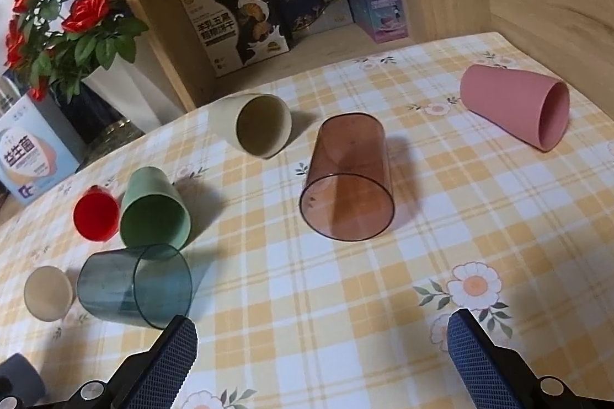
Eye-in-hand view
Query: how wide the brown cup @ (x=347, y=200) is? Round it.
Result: 0.06m
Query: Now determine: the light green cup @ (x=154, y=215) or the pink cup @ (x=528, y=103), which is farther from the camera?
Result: the light green cup
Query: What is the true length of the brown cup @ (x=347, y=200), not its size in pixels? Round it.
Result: 0.11m
